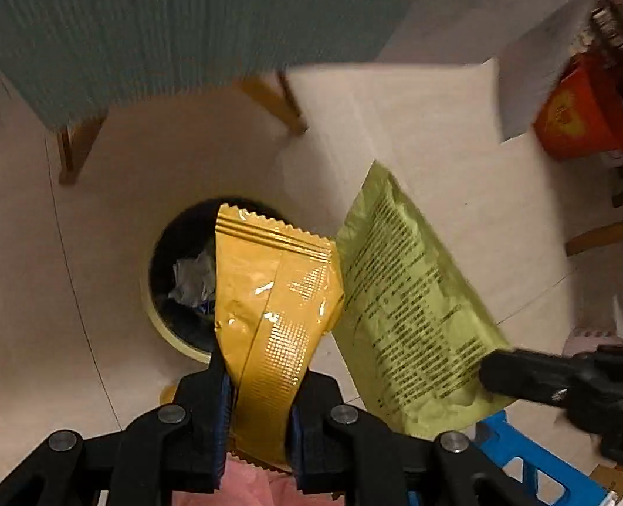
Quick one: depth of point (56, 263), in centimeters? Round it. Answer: That's 61 centimeters.
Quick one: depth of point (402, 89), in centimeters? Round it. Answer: That's 87 centimeters.
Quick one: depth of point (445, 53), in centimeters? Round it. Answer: That's 23 centimeters.
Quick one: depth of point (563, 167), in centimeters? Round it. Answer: That's 106 centimeters.
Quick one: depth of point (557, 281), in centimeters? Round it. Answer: That's 99 centimeters.
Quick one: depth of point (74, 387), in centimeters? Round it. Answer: That's 61 centimeters.
